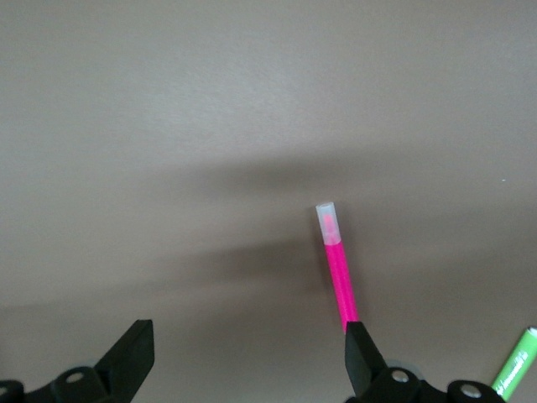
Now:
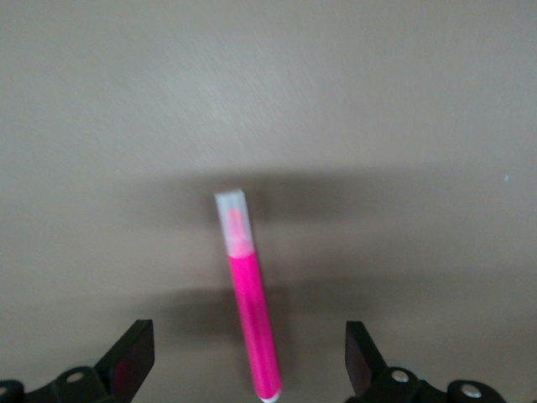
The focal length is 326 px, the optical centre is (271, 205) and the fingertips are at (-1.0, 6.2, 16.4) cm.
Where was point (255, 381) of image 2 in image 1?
[342, 315]
